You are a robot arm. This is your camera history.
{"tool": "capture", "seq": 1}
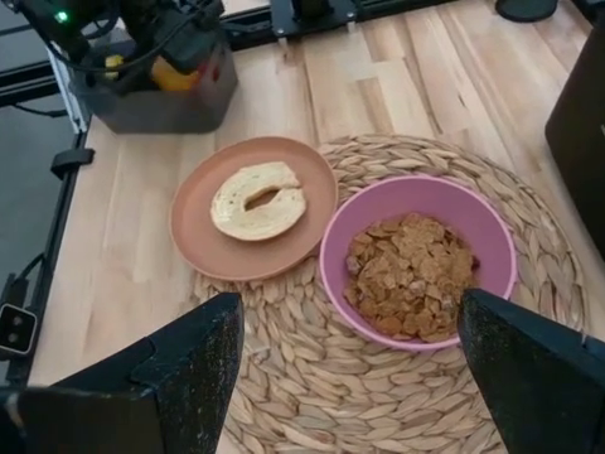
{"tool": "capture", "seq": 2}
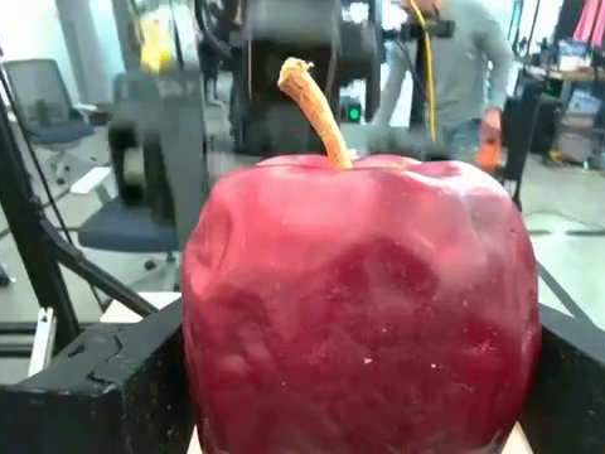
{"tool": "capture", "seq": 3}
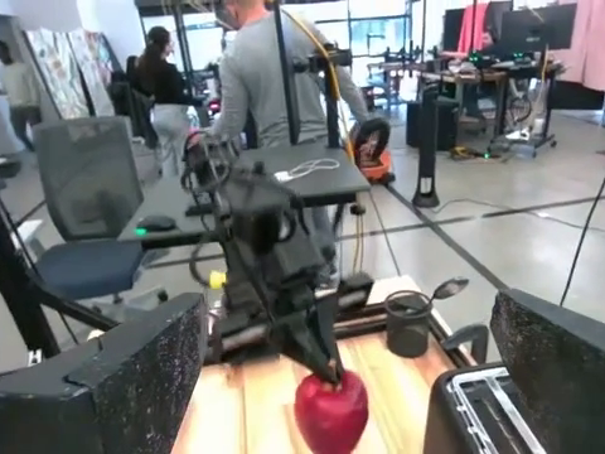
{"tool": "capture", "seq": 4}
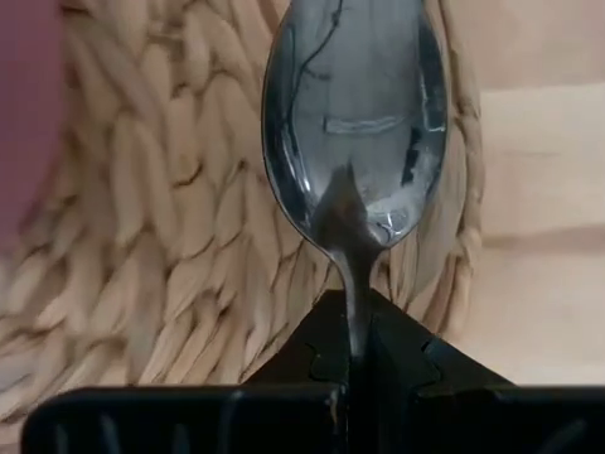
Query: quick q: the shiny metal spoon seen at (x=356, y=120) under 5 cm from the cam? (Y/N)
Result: N.
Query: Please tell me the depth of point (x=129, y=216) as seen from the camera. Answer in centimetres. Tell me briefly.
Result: Maybe 13.2 cm.
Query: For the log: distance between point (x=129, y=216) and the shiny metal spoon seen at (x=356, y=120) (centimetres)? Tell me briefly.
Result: approx 8.0 cm
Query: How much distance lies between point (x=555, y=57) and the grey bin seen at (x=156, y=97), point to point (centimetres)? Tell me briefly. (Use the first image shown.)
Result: Just about 51.7 cm.
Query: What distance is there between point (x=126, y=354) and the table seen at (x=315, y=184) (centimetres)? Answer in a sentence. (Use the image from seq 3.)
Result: I'd say 124.5 cm.
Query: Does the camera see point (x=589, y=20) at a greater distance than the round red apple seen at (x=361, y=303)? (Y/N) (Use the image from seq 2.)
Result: Y.
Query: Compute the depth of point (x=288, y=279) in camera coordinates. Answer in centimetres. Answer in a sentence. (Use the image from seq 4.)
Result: It's roughly 13.2 cm from the lens.
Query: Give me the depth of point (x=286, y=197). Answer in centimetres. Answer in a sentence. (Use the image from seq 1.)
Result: The depth is 43.9 cm.
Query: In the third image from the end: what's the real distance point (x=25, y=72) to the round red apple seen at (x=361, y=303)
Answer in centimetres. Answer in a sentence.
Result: They're about 473.2 cm apart.
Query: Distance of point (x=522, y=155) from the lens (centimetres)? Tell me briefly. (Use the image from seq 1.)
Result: Depth: 44.6 cm.
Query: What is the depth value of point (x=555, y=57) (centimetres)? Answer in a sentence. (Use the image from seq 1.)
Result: The camera is 51.4 cm from point (x=555, y=57).
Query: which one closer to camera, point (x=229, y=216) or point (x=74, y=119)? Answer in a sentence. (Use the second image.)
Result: I'd say point (x=229, y=216).
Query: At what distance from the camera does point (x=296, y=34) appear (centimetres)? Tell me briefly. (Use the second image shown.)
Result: Depth: 20.2 cm.
